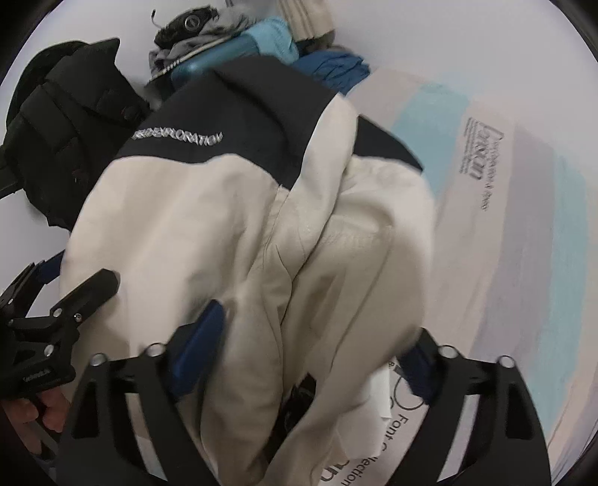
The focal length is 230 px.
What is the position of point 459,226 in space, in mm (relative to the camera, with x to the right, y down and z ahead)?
(254, -29, 316)

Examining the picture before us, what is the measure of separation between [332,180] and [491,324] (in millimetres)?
315

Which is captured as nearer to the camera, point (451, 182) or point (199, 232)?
point (199, 232)

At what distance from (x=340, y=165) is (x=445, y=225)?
26.9cm

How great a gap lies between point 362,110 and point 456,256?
386mm

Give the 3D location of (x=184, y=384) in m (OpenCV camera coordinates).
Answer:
(-0.041, 0.047, 0.059)

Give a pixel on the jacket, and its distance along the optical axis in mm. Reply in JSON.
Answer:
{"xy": [179, 224], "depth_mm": 100}

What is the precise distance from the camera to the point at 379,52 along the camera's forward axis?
499 millimetres

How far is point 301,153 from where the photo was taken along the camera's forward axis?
141 mm

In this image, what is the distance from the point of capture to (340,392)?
0.08m

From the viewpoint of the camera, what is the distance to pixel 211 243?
103mm

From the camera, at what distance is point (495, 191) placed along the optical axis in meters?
0.32

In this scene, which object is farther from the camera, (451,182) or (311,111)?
(451,182)

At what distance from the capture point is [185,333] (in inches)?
2.93

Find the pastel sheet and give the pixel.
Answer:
[523, 232]

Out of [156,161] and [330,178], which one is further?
[330,178]

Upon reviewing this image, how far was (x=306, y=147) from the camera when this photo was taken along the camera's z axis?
0.14 m

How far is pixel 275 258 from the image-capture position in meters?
0.12

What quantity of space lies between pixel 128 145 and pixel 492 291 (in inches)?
17.67
